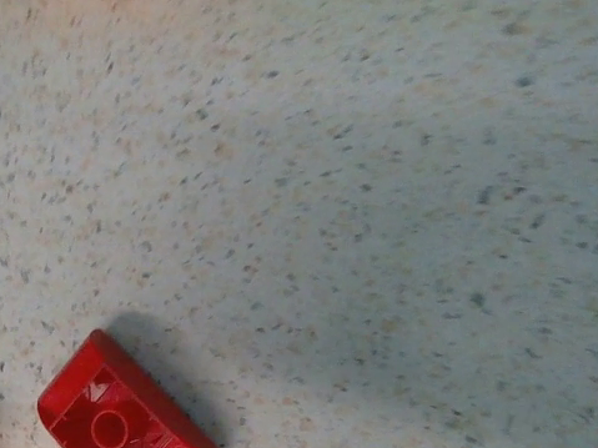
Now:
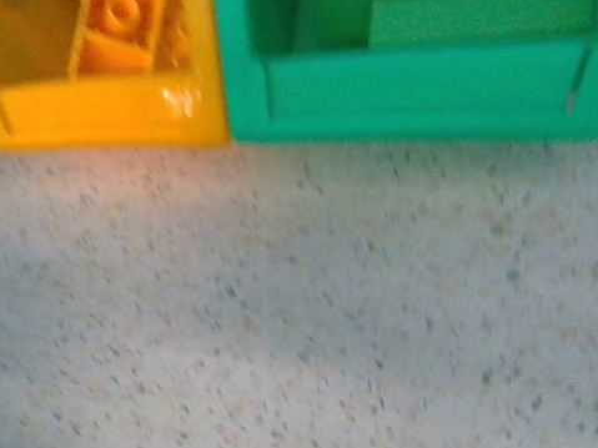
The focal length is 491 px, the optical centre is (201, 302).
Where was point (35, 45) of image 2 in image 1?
out of view
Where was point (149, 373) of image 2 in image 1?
[107, 209]
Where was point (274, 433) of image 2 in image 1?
[246, 267]
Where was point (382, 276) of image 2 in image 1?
[375, 88]
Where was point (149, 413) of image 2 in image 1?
[107, 253]
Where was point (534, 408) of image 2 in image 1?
[534, 227]
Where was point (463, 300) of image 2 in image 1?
[465, 111]
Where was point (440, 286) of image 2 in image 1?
[439, 97]
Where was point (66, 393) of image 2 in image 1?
[14, 237]
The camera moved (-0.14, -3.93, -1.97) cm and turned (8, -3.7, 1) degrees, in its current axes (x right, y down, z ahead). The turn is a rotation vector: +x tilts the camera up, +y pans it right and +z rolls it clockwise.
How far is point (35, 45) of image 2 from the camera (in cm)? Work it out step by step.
Match in image 1: out of view, so can't triangulate
Depth by eye: about 23.6 cm
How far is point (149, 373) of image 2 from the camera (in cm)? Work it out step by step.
Match in image 1: (107, 209)
Lens distortion: small
Corrected for the turn = (107, 209) rotated by (-8, 3.7, -1) degrees = (140, 281)
Disparity in y = 281 - 373 = -92 px
Pixels from centre = 281 - 302 = -21 px
Depth = (focal length * move down - pixels from centre * move ahead) / disparity = (491 * (-3.93) - (-21) * (-1.97)) / (-92) = (-1929.63 - 41.37) / (-92) = -1971 / (-92) = 21.4 cm
